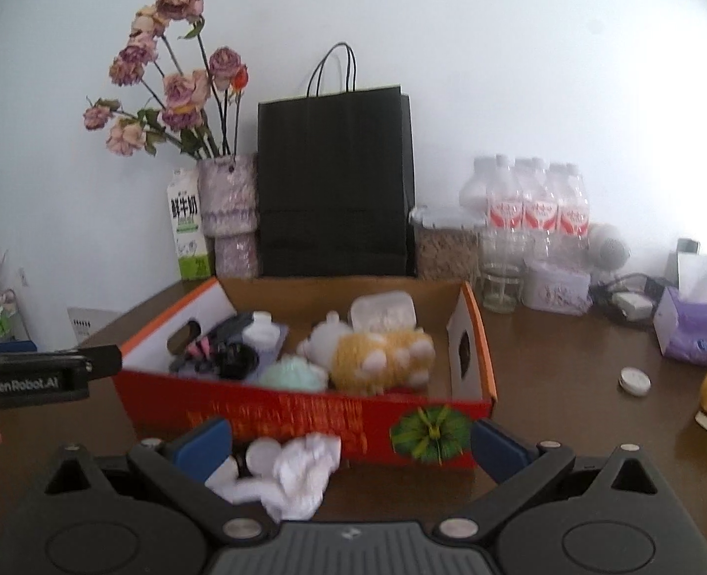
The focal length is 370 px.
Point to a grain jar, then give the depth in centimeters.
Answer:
[446, 248], 55.6 centimeters

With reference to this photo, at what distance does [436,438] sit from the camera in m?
0.235

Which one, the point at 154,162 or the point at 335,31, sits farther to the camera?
the point at 154,162

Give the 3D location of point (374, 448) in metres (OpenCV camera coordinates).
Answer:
(0.016, 0.117, 0.250)

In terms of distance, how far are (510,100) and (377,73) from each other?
23.7cm

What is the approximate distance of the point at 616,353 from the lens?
385 mm

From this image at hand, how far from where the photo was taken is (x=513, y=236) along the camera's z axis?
55.3 centimetres

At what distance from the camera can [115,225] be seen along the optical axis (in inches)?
34.60

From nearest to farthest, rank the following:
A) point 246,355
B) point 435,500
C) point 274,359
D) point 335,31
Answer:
point 435,500 < point 246,355 < point 274,359 < point 335,31

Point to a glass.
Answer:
[500,283]

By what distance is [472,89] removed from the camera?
0.552 metres

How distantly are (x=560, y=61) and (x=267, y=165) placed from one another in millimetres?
554

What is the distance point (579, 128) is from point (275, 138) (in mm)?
527

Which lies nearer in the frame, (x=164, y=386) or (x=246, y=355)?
(x=164, y=386)

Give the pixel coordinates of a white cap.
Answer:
[262,454]

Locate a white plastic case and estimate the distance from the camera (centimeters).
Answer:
[384, 310], 37.0 centimeters

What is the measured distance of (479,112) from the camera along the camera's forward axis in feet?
1.851

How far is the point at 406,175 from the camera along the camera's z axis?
0.556 meters

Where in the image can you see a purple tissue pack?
[698, 328]

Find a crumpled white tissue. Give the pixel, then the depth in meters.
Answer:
[297,471], 0.229 meters

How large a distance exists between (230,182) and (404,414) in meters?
0.531

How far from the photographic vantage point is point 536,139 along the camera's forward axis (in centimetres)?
55.0

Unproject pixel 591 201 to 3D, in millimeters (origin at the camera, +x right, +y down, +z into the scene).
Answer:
(426, -168, 551)
